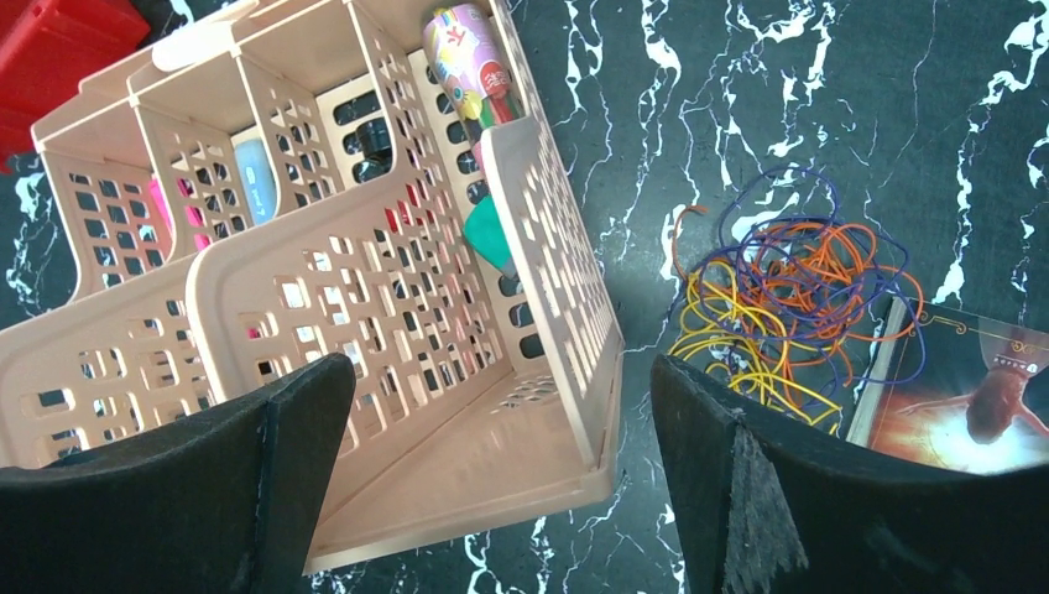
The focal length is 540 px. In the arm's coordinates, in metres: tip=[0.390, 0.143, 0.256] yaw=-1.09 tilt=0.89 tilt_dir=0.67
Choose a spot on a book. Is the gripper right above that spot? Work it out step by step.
Book: at (977, 401)
Going straight down, the gripper lands at: (582, 324)
Offset right in the image ≈ 0.247 m
Offset up in the image ≈ -0.045 m
Image right, in the arm's axes = (cos(yaw), sin(yaw)) = (cos(-1.09), sin(-1.09)) = (0.462, -0.887)
Image up, in the arm's axes = (-sin(yaw), cos(yaw)) = (0.887, 0.462)
Move = offset right · image right + offset up · image up = 0.247 · (0.462, -0.887) + (-0.045) · (0.887, 0.462) = (0.074, -0.240) m
Target = tip + move = (0.390, 0.143) + (0.074, -0.240) = (0.464, -0.097) m
Distance to move = √(0.074² + (-0.240)²) = 0.251 m
Lined up (within 0.02 m)? 0.251 ≥ 0.02, so no
